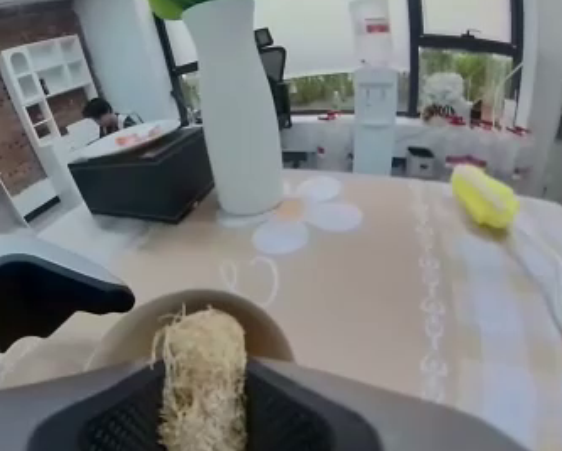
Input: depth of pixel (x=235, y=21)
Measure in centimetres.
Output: approximately 20.5 cm
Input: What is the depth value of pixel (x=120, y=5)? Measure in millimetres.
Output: approximately 2013 mm
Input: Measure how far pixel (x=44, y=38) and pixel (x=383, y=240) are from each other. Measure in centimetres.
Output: approximately 400.8 cm
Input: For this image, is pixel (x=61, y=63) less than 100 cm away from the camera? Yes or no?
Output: no
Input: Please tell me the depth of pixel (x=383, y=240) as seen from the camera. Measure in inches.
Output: approximately 10.5 in
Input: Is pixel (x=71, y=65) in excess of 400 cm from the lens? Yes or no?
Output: no
